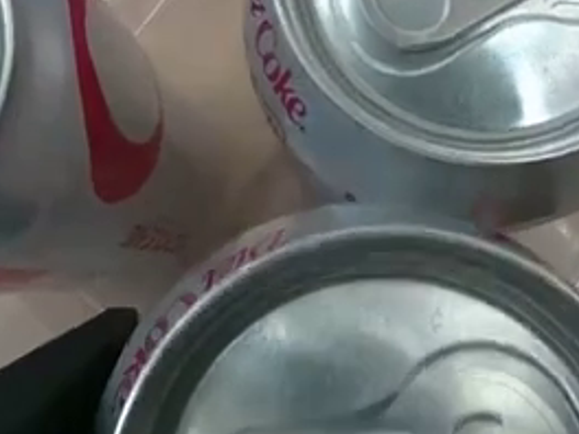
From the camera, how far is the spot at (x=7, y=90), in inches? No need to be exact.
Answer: 3 inches
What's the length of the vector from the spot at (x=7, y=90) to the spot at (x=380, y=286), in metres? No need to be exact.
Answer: 0.05 metres
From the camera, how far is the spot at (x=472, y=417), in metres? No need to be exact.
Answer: 0.07 metres
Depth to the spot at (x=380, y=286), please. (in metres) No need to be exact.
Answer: 0.08 metres
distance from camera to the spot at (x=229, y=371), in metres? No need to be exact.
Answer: 0.08 metres
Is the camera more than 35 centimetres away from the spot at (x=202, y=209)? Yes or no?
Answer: No
